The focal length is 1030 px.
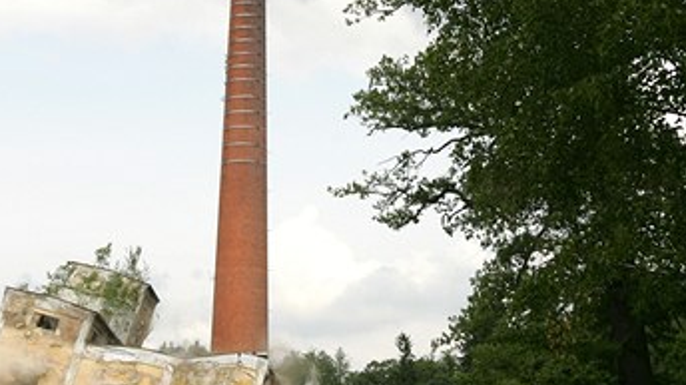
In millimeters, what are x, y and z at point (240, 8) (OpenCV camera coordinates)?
(-3989, -7128, 39791)

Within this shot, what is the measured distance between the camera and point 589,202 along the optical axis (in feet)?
40.8

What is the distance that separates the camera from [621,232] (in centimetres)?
1056

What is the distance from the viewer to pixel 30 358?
104 ft

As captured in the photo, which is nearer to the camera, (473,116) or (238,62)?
(473,116)

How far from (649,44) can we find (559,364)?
1243 centimetres

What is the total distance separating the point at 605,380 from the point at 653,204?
12.4 m

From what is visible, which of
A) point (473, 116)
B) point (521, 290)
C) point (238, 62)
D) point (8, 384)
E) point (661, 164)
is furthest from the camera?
point (238, 62)

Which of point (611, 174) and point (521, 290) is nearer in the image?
point (611, 174)

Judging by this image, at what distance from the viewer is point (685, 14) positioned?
407 inches

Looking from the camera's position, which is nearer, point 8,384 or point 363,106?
point 363,106

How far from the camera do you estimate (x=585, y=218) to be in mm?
14399

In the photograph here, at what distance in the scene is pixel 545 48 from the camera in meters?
11.7

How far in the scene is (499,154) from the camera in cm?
1269

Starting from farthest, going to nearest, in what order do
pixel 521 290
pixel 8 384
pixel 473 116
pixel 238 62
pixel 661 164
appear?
1. pixel 238 62
2. pixel 8 384
3. pixel 473 116
4. pixel 521 290
5. pixel 661 164

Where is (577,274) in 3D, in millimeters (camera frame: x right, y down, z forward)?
(2712, 946, 11908)

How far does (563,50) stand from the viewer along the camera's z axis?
1159 centimetres

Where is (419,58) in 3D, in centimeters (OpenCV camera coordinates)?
(156, -271, 2083)

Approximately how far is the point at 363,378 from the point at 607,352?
185 ft

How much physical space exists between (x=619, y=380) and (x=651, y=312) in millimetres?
2167

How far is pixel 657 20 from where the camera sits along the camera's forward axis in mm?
10285

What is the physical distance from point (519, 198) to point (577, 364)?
9566 mm

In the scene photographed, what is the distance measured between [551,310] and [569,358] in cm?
684
